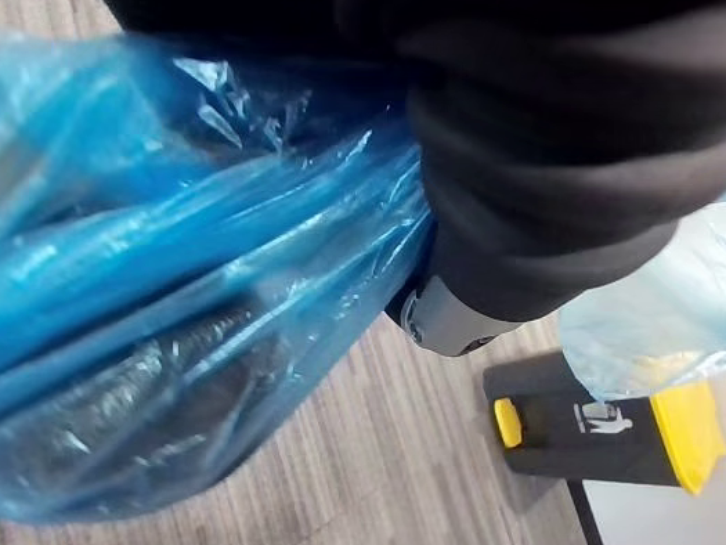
Q1. Work out how far the spot at pixel column 396, row 476 is from the camera's viewpoint. In inches, please.
A1. 33.9 inches

Q2. depth of the spot at pixel column 484, row 418
In inches, please.
A2. 42.8 inches

Q3. Measure how far the spot at pixel column 3, row 245 and the spot at pixel column 33, row 477 are from each other. In inches, please.
A3. 1.6 inches

Q4. Between the spot at pixel column 318, row 531 and the spot at pixel column 414, row 58, how far is it? In inches, please.
A4. 32.8 inches

